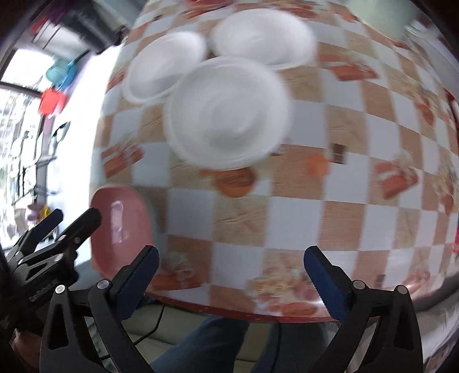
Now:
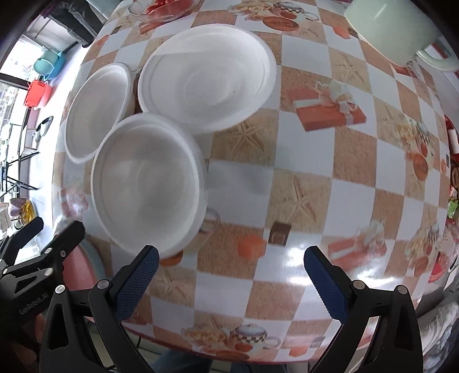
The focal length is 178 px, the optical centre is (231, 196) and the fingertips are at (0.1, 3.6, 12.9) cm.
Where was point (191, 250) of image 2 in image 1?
[262, 175]
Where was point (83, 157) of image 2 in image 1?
[152, 96]
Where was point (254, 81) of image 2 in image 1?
[297, 47]
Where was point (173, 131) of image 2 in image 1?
[254, 67]
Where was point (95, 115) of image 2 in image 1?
[160, 69]
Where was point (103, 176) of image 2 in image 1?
[181, 104]
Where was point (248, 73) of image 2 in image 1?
[293, 41]
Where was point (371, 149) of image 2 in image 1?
[388, 96]
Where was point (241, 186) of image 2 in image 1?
[301, 116]
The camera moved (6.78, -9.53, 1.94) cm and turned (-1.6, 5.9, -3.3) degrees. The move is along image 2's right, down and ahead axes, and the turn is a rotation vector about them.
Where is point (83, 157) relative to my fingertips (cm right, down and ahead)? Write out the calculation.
In image 1: (152, 96)
Lens distortion: too large to triangulate
Depth ≈ 16.2 cm
Right of the camera ≈ -18.6 cm
Down from the camera ≈ -4.9 cm
Offset = (right, down, depth) − fingertips = (-18.6, -4.9, 16.2) − (0.1, 3.6, 12.9) = (-18.7, -8.5, 3.3) cm
If I closed now, would that point be between the fingertips? no
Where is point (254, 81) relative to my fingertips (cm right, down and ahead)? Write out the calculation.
In image 1: (297, 47)
Lens distortion: too large to triangulate
Depth ≈ 16.6 cm
Right of the camera ≈ 2.5 cm
Down from the camera ≈ -12.7 cm
Offset = (right, down, depth) − fingertips = (2.5, -12.7, 16.6) − (0.1, 3.6, 12.9) = (2.4, -16.3, 3.7) cm
If I closed now, would that point be between the fingertips? no
